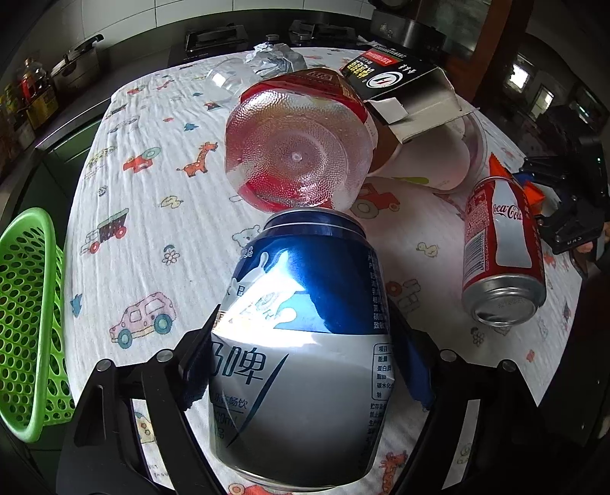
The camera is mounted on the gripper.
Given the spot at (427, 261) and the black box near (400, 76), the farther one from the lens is the spot at (427, 261).
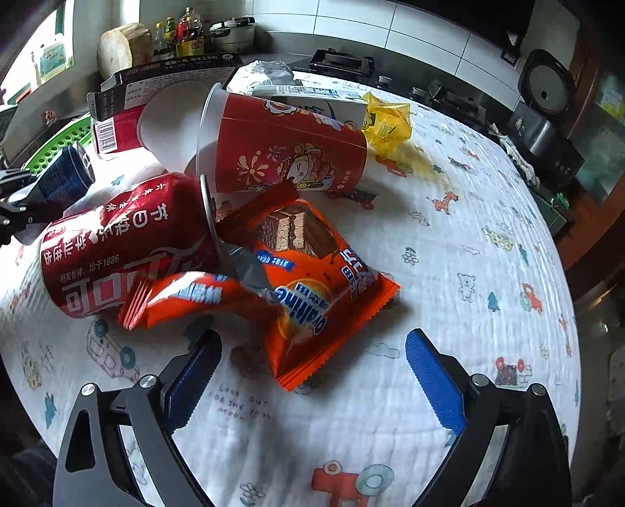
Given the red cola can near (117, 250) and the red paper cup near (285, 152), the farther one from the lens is the red paper cup.
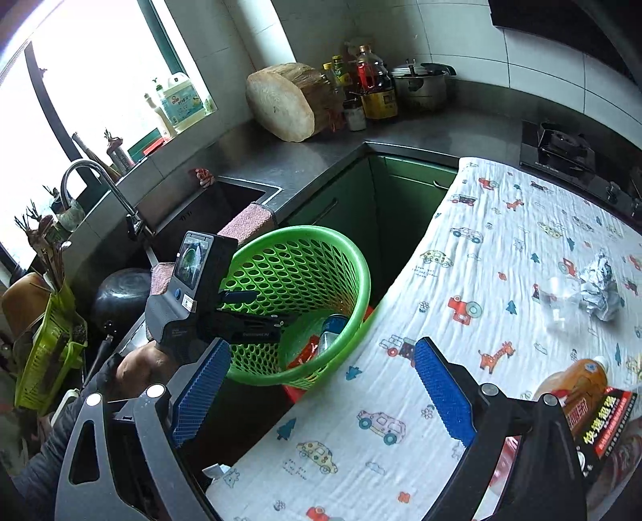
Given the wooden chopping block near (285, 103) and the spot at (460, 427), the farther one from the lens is the wooden chopping block near (285, 103).
